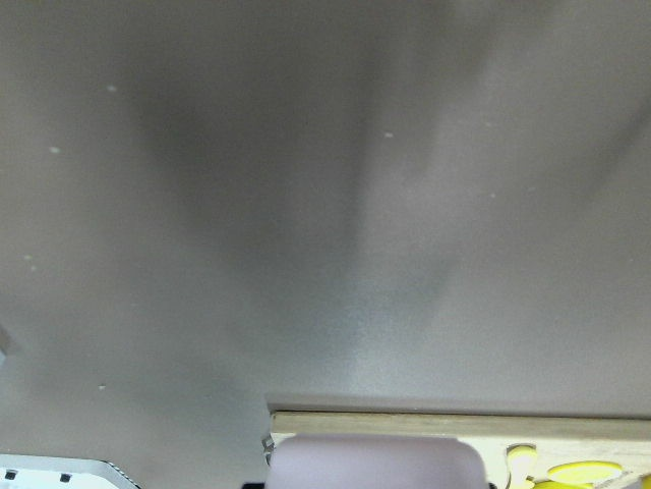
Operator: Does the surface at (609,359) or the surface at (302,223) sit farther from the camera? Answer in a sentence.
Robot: Of the surface at (609,359) and the surface at (302,223), the one with the larger depth is the surface at (609,359).
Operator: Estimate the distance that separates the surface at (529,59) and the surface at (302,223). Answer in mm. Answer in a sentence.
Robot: A straight line from the surface at (529,59) to the surface at (302,223) would be 99mm long.
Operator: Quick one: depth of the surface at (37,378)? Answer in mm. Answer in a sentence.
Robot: The camera depth at the surface at (37,378) is 332mm.
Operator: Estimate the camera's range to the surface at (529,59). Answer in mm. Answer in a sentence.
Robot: The surface at (529,59) lies at roughly 131mm from the camera.
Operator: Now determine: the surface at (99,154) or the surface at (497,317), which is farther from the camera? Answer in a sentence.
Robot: Depth comparison of the surface at (99,154) and the surface at (497,317): the farther is the surface at (497,317).
